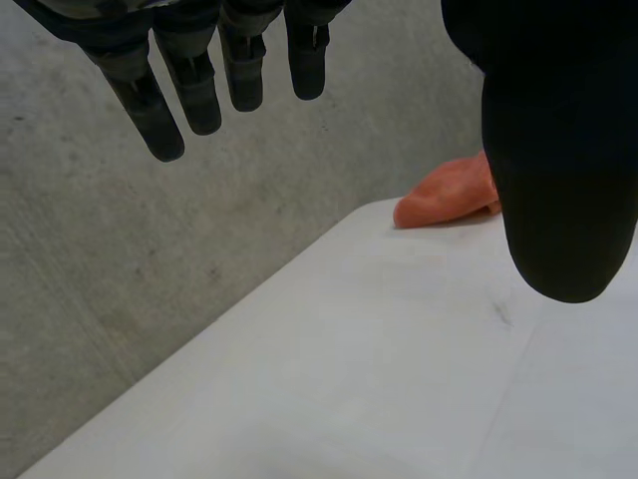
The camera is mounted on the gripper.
In camera coordinates, the point at <242, 202> has a depth of seventy-eight centimetres.
From where the picture was taken, the point at <393, 163> is about one hundred twelve centimetres away.
Going straight from the point at <24, 21> to the point at <328, 193> covers sixty-two centimetres.
Comparing the point at <368, 254> with the point at <328, 193>, the nearer to the camera is the point at <368, 254>.
Looking through the camera, the point at <442, 253> is about fifty-six centimetres away.
Between the point at <393, 163> and the point at <368, 254>, the distance is fifty-three centimetres.
